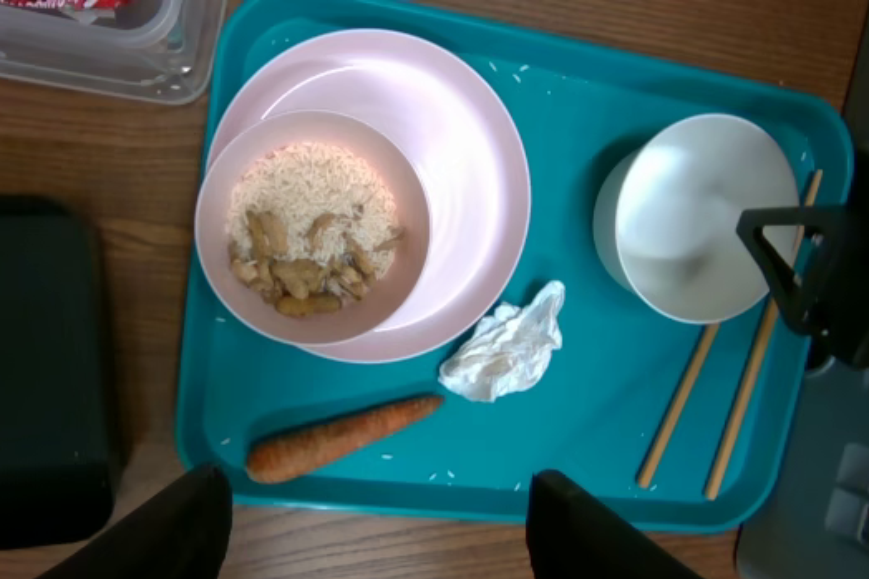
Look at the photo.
### If this photo were mirrored by mistake, on which side of the white tissue at x=500, y=364 would the carrot at x=292, y=453 appear, left or right?
right

### If the white tissue at x=500, y=364 tows the carrot at x=292, y=453 behind it, which way is the pair heading in the image, right or left?
right

